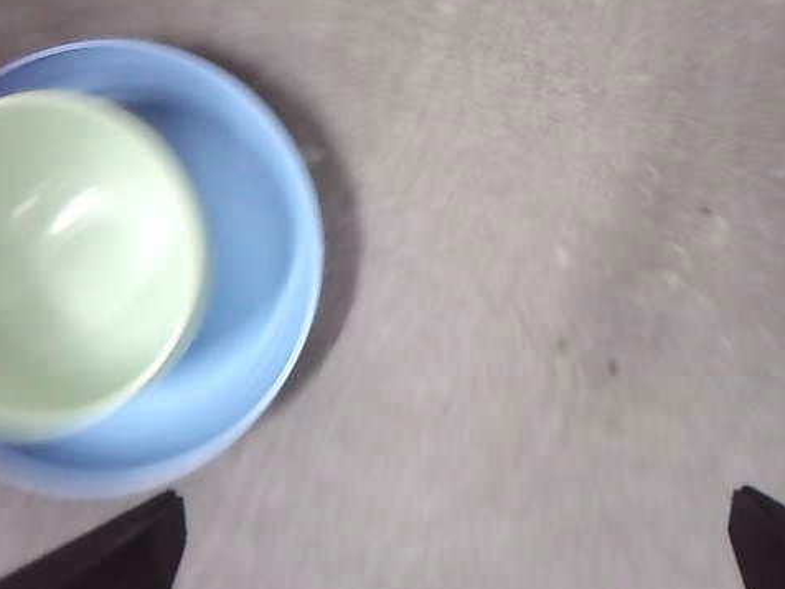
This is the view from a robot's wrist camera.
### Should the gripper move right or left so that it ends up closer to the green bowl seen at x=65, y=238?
left

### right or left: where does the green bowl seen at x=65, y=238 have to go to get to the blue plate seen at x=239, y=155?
right

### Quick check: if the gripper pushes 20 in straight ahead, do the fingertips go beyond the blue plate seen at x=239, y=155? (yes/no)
yes

